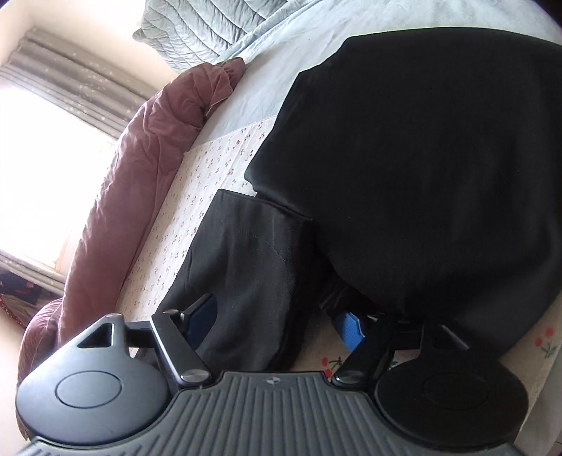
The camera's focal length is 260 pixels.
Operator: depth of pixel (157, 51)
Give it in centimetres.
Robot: 122.9 centimetres
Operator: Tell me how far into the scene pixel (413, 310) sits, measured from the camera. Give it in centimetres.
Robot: 9.5 centimetres
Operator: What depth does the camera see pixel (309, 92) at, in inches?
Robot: 9.6 inches
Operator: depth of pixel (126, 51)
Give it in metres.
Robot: 1.515 metres
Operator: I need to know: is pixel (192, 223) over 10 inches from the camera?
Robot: Yes
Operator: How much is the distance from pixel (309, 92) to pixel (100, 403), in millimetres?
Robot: 292 millimetres
